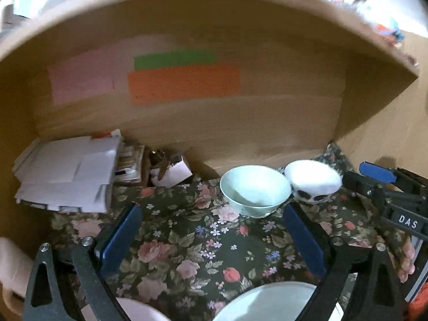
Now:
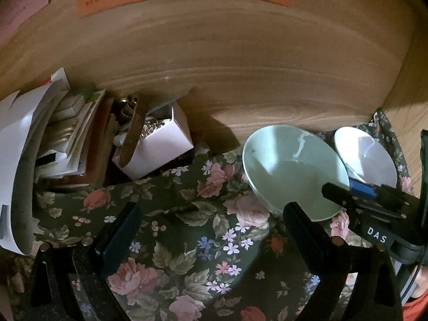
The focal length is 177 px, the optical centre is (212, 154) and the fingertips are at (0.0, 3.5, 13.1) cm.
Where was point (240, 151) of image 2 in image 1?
[219, 180]
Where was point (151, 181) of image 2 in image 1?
[172, 187]
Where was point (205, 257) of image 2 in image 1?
[200, 236]
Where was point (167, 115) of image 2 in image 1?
[179, 160]
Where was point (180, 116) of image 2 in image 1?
[185, 161]
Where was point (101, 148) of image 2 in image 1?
[145, 172]
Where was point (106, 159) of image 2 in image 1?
[147, 178]
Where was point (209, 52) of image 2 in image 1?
[200, 127]
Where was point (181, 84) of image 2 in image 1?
[185, 144]
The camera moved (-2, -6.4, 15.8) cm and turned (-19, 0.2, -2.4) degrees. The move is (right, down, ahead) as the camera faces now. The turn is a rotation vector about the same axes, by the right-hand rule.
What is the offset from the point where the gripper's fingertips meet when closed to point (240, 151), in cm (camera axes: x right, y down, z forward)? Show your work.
Match in image 1: (219, 180)
Lens distortion: small
Corrected for the turn = (219, 180) rotated by (19, -0.2, 2.4) degrees = (219, 121)
Disparity in y = 121 − 151 = -30 px
Pixels from centre = 121 − 154 = -33 px
Depth = (focal length × move down − pixels from centre × move ahead) ÷ disparity = (177 × (-6.4) − (-33) × 15.8) ÷ (-30) = (-1132.8 − (-521.4)) ÷ (-30) = -611.4 ÷ (-30) = 20.4 cm
Right of the camera = (x − centre x) × depth ÷ focal length = (240 − 212) × 20.4 ÷ 177 = 3.2 cm
Down from the camera = (y − centre y) × depth ÷ focal length = (151 − 154) × 20.4 ÷ 177 = -0.3 cm
Offset = (right, down, depth) − fingertips = (3.2, -0.3, 20.4) − (0.0, 3.5, 13.1) = (3.2, -3.8, 7.3) cm
Would the fingertips close on that exact spot? no
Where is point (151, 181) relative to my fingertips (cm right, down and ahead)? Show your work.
Match in image 1: (172, 187)
Lens distortion: small
Corrected for the turn = (172, 187) rotated by (19, -0.2, 2.4) degrees = (171, 126)
Disparity in y = 126 − 181 = -55 px
Pixels from centre = 126 − 154 = -28 px
Depth = (focal length × move down − pixels from centre × move ahead) ÷ disparity = (177 × (-6.4) − (-28) × 15.8) ÷ (-55) = (-1132.8 − (-442.4)) ÷ (-55) = -690.4 ÷ (-55) = 12.6 cm
Right of the camera ≈ -4.5 cm
Down from the camera ≈ 2.0 cm
Offset = (right, down, depth) − fingertips = (-4.5, 2.0, 12.6) − (0.0, 3.5, 13.1) = (-4.5, -1.5, -0.5) cm
Would the fingertips close on that exact spot? maybe
